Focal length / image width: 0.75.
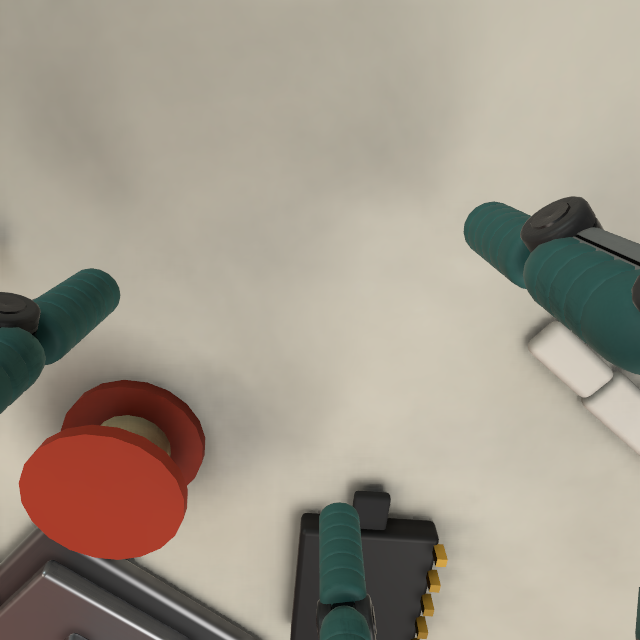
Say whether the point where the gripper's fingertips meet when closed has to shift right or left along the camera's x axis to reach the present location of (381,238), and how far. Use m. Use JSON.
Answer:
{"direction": "right", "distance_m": 0.029}

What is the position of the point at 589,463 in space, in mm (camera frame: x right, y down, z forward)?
(133, 71, 239)

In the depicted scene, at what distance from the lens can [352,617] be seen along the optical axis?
0.489ft

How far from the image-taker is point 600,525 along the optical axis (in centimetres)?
25.5

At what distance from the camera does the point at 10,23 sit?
0.16 metres

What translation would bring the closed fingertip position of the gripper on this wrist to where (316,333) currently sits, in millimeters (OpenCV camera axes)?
(3, -7, 44)

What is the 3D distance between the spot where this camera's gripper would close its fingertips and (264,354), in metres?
0.05

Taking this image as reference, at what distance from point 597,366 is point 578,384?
0.036 feet

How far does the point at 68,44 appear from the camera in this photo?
166 millimetres

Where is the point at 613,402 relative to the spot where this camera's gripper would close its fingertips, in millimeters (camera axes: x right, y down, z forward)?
(134, 23, 49)

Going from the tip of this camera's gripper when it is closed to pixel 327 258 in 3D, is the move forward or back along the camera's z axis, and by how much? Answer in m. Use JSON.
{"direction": "forward", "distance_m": 0.030}

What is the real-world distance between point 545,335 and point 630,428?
6.5 cm

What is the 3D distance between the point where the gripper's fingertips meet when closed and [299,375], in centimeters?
5.4

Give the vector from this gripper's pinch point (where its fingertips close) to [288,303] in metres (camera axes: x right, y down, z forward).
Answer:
(-0.009, -0.020, 0.038)

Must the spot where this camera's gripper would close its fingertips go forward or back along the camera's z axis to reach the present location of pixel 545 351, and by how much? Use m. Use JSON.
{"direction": "forward", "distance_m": 0.038}

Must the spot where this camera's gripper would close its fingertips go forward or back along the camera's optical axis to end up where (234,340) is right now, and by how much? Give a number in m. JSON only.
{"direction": "forward", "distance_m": 0.045}

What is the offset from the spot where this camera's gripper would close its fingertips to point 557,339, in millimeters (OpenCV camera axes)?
(103, -5, 36)

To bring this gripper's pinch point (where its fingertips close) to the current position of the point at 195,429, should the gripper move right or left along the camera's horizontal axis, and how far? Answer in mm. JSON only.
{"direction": "left", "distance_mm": 53}

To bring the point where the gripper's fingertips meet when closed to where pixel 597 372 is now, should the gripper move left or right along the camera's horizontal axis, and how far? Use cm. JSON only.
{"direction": "right", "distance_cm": 12.4}
